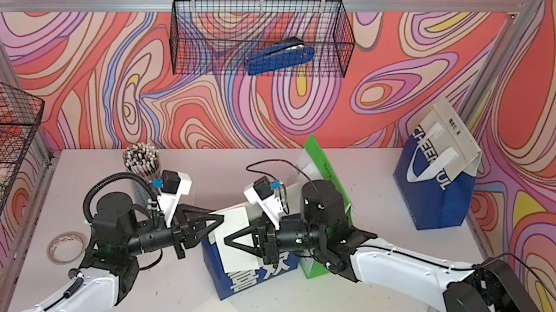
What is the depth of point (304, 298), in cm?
94.4
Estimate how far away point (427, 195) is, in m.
0.96
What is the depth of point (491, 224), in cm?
105.7
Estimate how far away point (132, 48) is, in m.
1.01
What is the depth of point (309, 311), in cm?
92.0
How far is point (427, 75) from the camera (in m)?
1.08
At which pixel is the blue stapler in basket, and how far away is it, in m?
(292, 51), 0.901 m
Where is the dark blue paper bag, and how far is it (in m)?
(430, 193), 0.958 m
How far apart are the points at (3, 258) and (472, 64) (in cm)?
127.1
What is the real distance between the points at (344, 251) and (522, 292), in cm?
23.6
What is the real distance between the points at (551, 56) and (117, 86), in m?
0.97
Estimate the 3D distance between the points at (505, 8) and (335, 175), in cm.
54.6
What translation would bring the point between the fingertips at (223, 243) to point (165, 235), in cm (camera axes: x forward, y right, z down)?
-7.2, -10.0, -2.2
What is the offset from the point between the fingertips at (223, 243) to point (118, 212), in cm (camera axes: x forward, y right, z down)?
-13.8, -16.4, -6.5
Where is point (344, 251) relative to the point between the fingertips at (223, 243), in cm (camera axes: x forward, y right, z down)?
-12.9, 19.3, -0.3
